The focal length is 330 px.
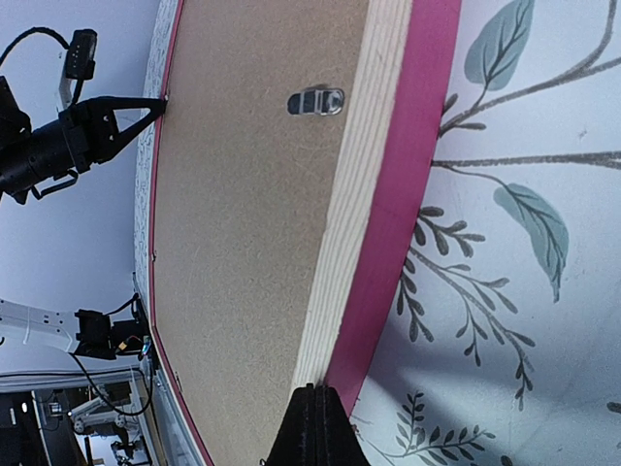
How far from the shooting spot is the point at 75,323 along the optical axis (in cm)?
47.6

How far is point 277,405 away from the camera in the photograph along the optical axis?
0.468 ft

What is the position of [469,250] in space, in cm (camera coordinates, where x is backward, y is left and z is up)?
(-7.4, -3.8, -0.5)

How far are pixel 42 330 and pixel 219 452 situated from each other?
42.4 centimetres

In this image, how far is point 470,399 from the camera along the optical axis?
7.2 centimetres

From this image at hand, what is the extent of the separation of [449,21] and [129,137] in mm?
314

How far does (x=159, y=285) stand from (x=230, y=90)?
28.8cm

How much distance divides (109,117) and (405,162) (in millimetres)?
311

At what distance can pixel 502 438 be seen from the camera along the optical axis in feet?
0.207

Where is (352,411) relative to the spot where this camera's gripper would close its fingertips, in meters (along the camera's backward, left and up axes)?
(-0.014, -0.013, -0.012)

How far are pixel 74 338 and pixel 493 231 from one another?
2.067 ft

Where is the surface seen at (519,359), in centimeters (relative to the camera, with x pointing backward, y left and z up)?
(-6.2, -4.7, -2.9)

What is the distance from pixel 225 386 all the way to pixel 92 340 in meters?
0.449

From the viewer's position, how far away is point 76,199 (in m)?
0.621

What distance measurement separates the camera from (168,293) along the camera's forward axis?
1.109 ft

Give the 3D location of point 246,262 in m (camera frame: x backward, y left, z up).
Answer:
(-0.163, 0.033, -0.015)

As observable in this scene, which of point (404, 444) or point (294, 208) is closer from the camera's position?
point (404, 444)

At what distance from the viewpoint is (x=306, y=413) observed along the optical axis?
7.7 cm

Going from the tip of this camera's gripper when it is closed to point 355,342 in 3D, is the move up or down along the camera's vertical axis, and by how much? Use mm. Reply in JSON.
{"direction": "up", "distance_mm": 19}

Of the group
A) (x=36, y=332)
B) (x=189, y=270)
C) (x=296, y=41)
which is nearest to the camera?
(x=296, y=41)

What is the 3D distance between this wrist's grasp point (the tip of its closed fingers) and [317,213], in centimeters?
6.3

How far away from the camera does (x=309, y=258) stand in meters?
0.121

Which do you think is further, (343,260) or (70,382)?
(70,382)

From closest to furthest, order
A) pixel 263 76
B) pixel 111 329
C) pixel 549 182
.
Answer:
1. pixel 549 182
2. pixel 263 76
3. pixel 111 329

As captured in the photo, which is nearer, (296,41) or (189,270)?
(296,41)

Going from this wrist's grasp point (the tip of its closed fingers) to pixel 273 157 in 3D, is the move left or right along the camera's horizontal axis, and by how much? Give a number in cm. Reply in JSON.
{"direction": "left", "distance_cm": 1.8}

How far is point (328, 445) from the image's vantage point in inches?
2.49
